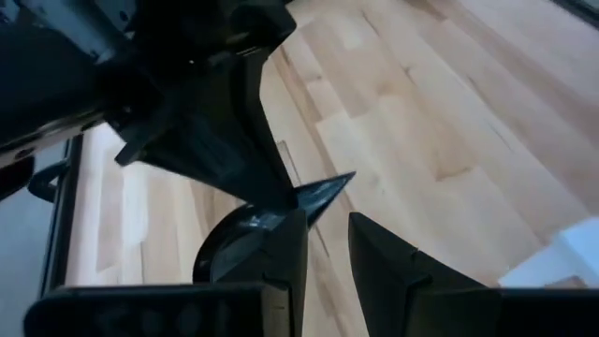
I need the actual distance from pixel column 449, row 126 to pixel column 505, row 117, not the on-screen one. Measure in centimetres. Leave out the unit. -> 5.4
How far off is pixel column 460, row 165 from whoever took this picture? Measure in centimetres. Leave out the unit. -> 30.6
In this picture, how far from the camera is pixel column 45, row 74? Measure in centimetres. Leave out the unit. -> 7.1
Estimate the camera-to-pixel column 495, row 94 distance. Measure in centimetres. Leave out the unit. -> 32.8
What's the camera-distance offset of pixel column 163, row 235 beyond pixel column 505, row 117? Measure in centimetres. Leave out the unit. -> 8.1
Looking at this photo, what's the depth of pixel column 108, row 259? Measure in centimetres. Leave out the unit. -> 40.7
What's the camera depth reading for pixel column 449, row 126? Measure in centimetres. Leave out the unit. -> 32.9
